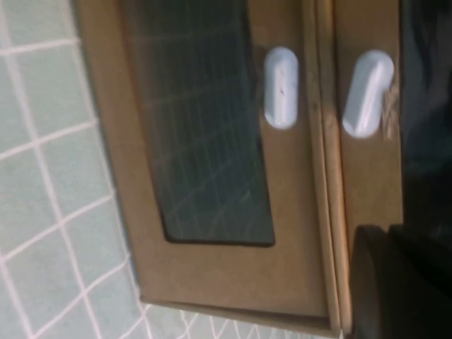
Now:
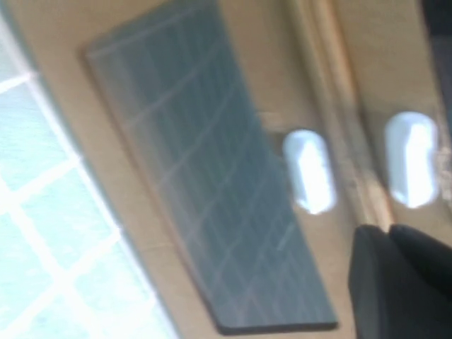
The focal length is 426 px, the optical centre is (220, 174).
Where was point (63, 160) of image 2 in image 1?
[62, 36]
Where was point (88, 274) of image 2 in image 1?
[60, 147]
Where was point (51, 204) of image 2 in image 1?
[42, 70]
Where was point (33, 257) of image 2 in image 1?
[16, 109]
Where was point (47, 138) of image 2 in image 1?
[52, 11]
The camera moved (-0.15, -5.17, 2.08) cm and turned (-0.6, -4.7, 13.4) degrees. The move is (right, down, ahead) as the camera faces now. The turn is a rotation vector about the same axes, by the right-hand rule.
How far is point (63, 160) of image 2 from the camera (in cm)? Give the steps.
In image 1: (62, 36)
Lens distortion: small
With the camera's turn undone = (62, 36) rotated by (0.6, 4.7, -13.4) degrees = (73, 71)
Disparity in y = 71 - 160 = -89 px
Pixels from centre = 71 - 174 = -103 px
Depth = (focal length * move down - pixels from centre * move ahead) / disparity = (426 * (-5.17) - (-103) * 2.08) / (-89) = (-2202.42 - (-214.24)) / (-89) = -1988.18 / (-89) = 22.3 cm
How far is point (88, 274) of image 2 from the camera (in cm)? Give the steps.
In image 1: (60, 147)
Lens distortion: small
With the camera's turn undone = (60, 147) rotated by (0.6, 4.7, -13.4) degrees = (96, 176)
Disparity in y = 176 - 274 = -98 px
Pixels from centre = 176 - 174 = 2 px
Depth = (focal length * move down - pixels from centre * move ahead) / disparity = (426 * (-5.17) - 2 * 2.08) / (-98) = (-2202.42 - 4.16) / (-98) = -2206.58 / (-98) = 22.5 cm
